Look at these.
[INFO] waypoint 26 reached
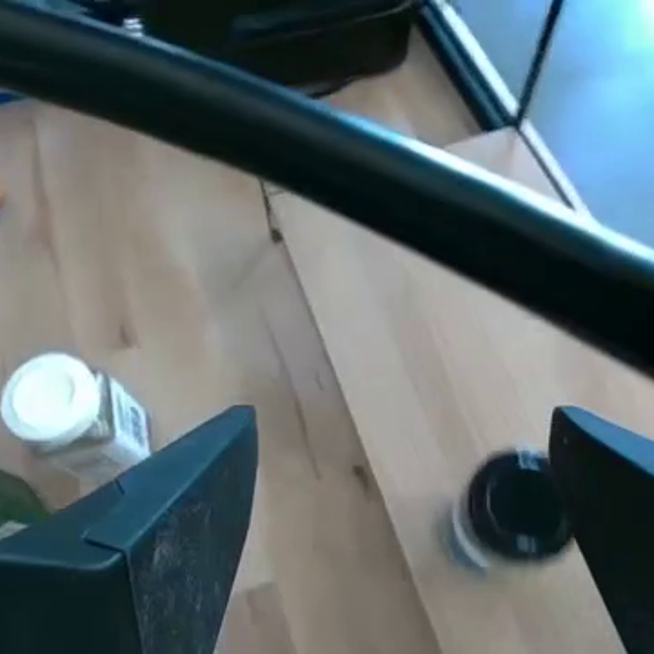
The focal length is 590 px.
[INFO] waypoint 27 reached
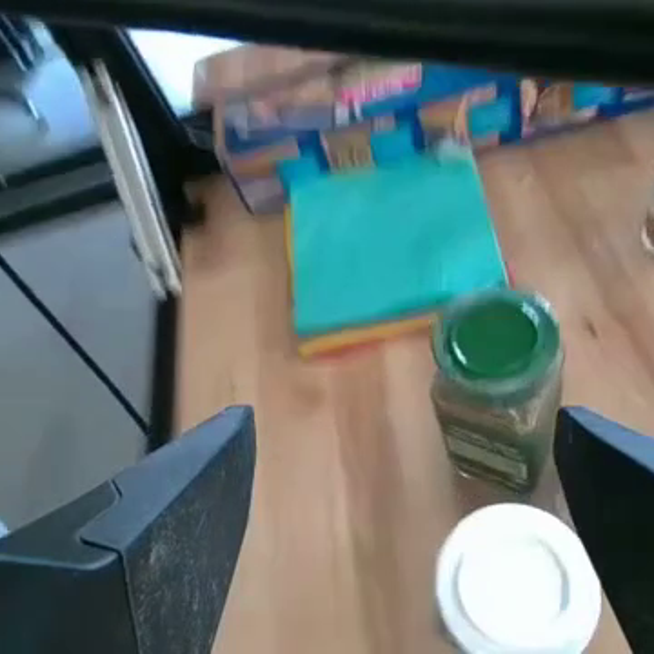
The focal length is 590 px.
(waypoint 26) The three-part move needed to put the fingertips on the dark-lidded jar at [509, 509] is 4.9 cm to the right, 8.7 cm down and 9.0 cm forward.
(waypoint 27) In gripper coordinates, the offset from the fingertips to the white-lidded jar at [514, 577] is 3.5 cm to the right, 6.7 cm down and 3.3 cm forward.
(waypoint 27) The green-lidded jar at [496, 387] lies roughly 9.6 cm from the fingertips.
